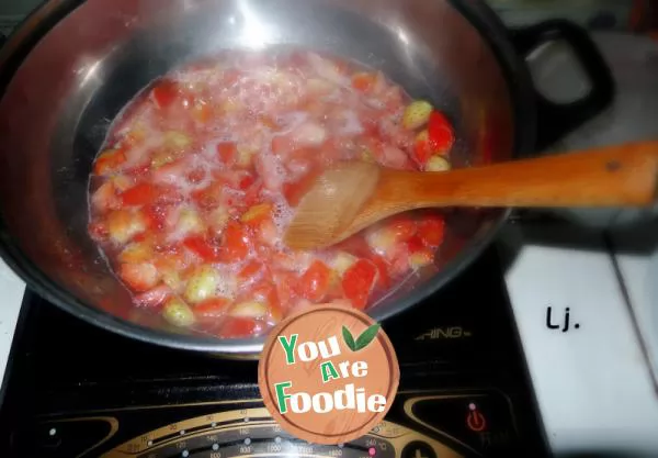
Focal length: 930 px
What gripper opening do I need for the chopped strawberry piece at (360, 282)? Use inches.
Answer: 0.8 inches
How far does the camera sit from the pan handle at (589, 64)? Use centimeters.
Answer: 57.6 centimeters
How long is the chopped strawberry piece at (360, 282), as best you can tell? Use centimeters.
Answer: 3.0 centimeters
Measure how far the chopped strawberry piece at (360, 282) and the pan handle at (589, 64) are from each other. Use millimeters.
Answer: 196 millimeters
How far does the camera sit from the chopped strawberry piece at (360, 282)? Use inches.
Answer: 23.0 inches
